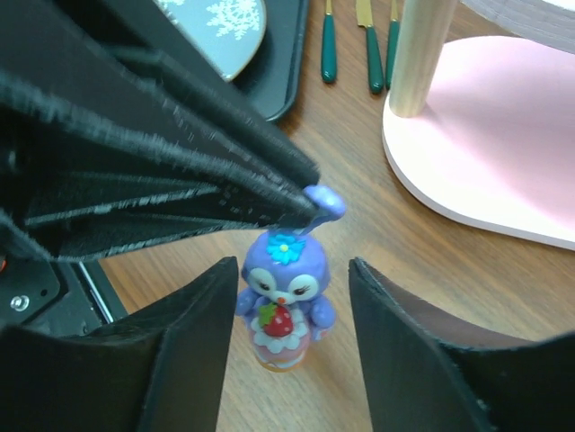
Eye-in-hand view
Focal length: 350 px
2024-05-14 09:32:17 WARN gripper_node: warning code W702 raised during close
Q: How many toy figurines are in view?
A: One
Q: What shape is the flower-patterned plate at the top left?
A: Round
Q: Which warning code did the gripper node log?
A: W702
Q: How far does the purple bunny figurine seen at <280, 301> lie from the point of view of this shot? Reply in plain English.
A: Looks like 0.141 metres.
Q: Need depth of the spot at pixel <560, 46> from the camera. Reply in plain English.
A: That's 0.119 metres.
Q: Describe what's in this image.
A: A black gripper is over a small purple animal figurine on a wooden surface, with a plate on a dark tray, some cutlery and a pink board or mat around it.
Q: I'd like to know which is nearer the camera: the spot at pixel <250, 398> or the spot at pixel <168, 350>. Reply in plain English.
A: Pretty sure it's the spot at pixel <168, 350>.
